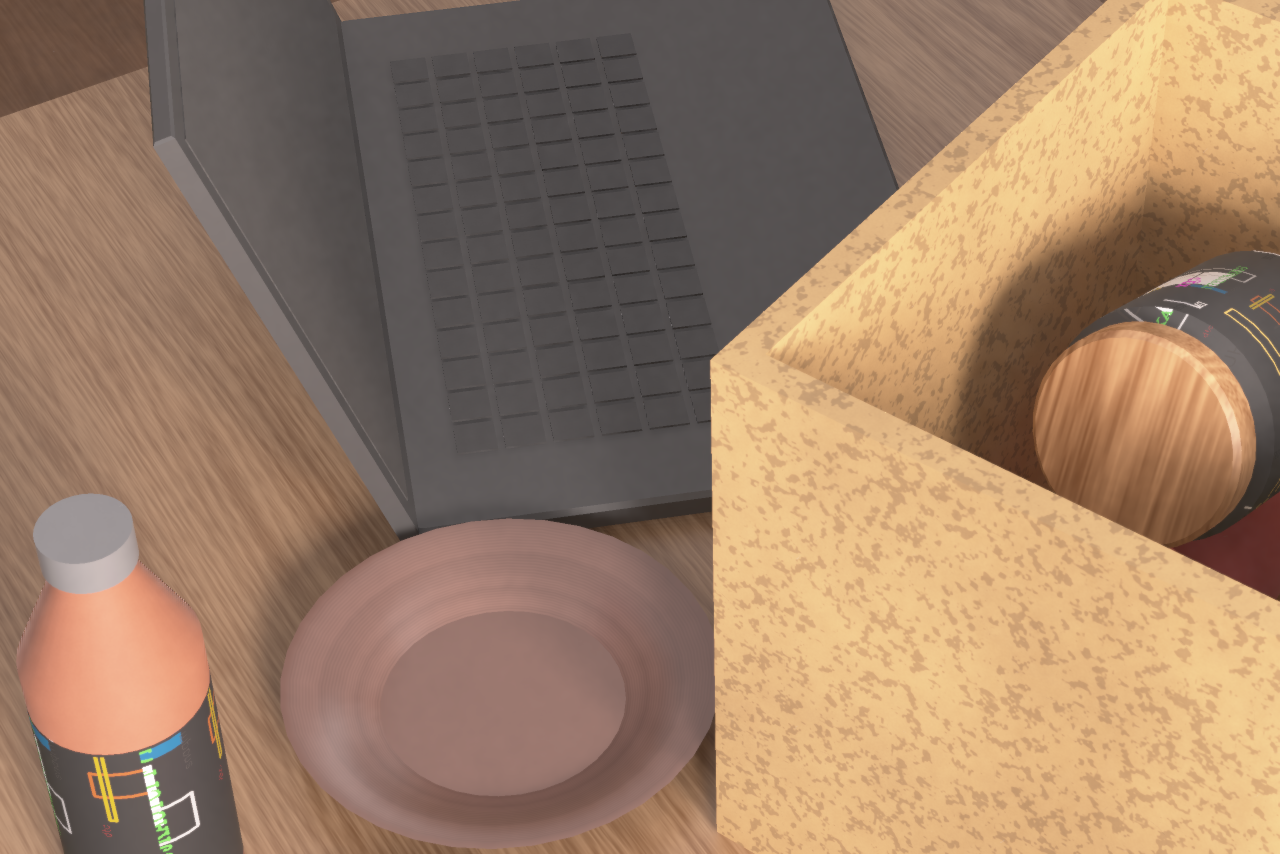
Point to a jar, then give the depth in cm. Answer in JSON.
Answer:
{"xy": [1171, 404], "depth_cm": 91.5}

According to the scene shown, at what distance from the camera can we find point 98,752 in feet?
2.968

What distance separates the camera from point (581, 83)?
130.7 cm

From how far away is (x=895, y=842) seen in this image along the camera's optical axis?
94.3cm

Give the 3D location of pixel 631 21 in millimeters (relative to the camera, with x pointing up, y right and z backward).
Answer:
(187, -4, -1343)

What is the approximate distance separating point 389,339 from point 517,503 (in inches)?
4.38

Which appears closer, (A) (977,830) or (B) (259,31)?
(A) (977,830)

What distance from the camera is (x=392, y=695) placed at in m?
1.054

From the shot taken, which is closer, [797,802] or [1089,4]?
[797,802]

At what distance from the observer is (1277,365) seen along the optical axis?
92.9 centimetres

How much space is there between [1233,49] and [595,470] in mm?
295

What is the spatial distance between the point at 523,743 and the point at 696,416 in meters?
0.172

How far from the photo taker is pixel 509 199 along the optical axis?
1248 millimetres

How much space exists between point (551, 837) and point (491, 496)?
17.4 cm

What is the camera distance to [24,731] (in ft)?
3.450

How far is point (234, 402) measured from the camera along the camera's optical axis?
117.7 centimetres

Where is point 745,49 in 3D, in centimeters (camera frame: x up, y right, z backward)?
(17.2, 4.8, -132.4)

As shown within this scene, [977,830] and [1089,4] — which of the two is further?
[1089,4]

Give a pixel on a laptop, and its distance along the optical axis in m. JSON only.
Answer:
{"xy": [516, 225], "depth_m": 1.235}
